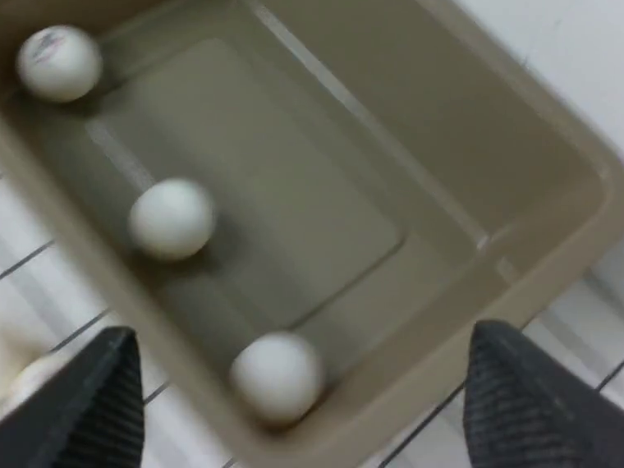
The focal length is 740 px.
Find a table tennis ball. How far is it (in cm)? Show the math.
Pixel: (59, 56)
Opposite edges: (23, 82), (96, 45)
Span in the image = √((96 − 23)² + (82 − 45)²) = 82 px
Actual span ≈ 4.3 cm
Depth = focal length × actual span / span in the image = 740 × 4.3 / 82 = 38.8 cm
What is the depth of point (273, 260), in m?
0.39
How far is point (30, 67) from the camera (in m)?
0.39
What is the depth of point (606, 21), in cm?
31.4
